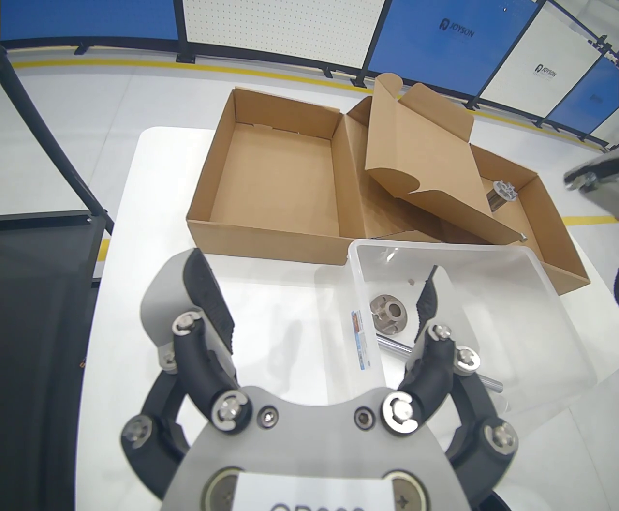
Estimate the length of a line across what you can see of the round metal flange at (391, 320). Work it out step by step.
Physical size ~ 5.7 cm
Edges: (384, 294), (395, 335)
Apparent size = sqrt((395 - 384)**2 + (335 - 294)**2) = 42 px
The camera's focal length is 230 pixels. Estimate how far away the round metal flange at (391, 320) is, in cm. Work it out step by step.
Distance from the camera = focal length * physical size / apparent size = 230 * 5.7 / 42 = 31.2 cm
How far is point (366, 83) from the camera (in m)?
1.93
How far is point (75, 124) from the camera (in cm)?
118.4
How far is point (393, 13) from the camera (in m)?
1.50
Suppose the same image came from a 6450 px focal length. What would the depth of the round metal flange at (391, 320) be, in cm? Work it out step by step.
Distance from the camera = focal length * physical size / apparent size = 6450 * 5.7 / 42 = 875.4 cm
